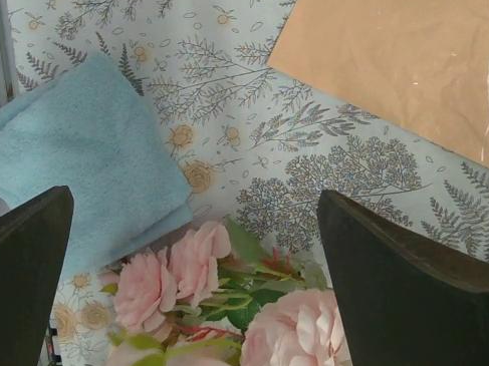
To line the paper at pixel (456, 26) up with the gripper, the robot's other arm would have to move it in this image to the left.
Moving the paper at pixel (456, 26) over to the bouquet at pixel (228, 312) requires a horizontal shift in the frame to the left.
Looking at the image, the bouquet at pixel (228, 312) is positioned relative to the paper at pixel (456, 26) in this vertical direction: down.
